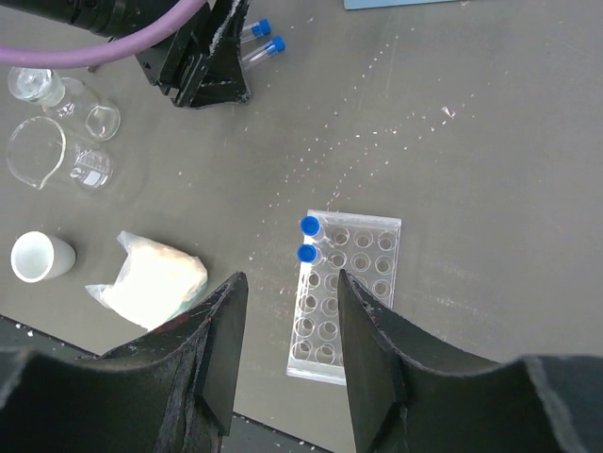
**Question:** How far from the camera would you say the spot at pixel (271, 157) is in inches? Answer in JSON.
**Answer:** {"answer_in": 13.8}

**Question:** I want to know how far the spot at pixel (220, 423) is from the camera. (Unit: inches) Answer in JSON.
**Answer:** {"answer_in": 3.7}

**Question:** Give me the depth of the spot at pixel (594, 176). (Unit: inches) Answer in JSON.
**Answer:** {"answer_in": 11.9}

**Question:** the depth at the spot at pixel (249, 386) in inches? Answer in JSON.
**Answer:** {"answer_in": 12.9}

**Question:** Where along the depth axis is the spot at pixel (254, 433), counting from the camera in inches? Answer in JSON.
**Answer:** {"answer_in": 12.6}

